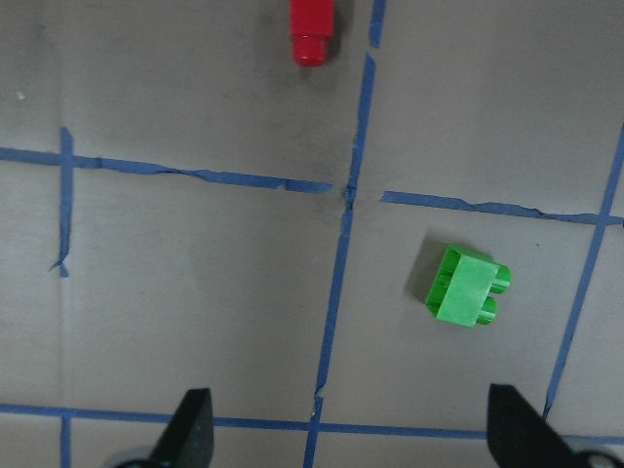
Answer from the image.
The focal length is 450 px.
After a horizontal flip of the picture, would the green block at (467, 285) sit further to the left or right than the red block at (312, 24)?
=> left
For the quickest grab of the green block at (467, 285), should the gripper parked at the right or left edge of the picture be used?
=> right
